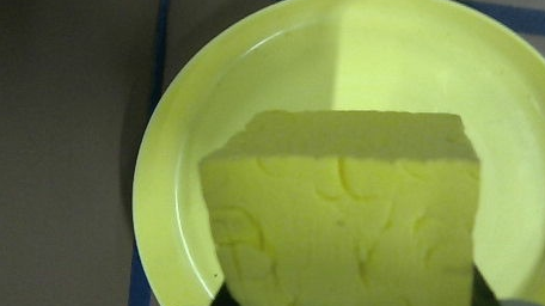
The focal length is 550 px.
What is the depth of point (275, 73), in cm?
23.6
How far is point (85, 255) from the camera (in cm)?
26.1
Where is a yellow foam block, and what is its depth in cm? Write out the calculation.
Position in the image: (342, 212)
Opposite edges: (213, 236), (471, 236)
Size in pixels = 471 − 213 = 258 px
Real size ≈ 5.4 cm
Distance from the camera = focal length × real size ÷ size in pixels = 550 × 5.4 ÷ 258 = 11.5 cm
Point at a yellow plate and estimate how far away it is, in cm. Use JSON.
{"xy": [363, 47], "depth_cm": 23.2}
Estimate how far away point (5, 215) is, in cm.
26.0
